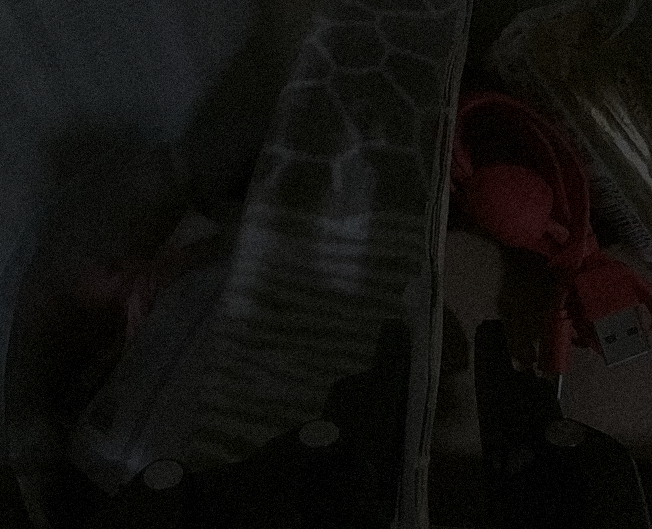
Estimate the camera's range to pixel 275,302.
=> About 151 mm.
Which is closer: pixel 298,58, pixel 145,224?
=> That's pixel 298,58.
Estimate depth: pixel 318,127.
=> That's 175 mm.
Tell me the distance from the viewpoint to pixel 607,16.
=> Roughly 136 mm.
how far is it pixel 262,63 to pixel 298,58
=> About 241 mm, straight-line.
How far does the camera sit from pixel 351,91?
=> Pixel 351,91 sits about 180 mm away.
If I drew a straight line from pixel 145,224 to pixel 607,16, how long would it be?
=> approx 420 mm
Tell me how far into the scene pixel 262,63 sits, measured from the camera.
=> 410 mm.
